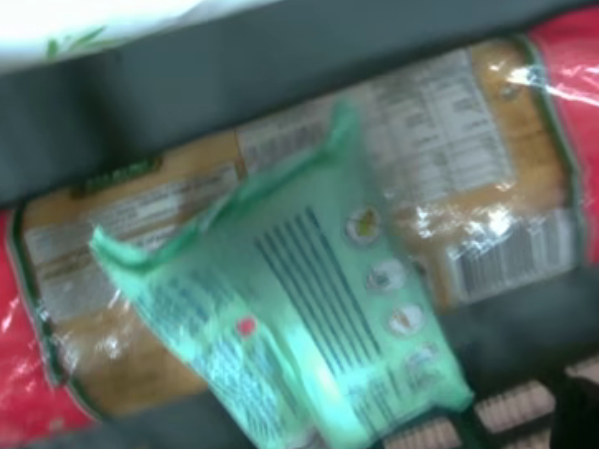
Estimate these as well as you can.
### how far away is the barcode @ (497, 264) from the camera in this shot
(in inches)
Estimated at 7.3in.

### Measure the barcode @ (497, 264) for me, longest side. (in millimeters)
I'd put the barcode @ (497, 264) at 43mm.

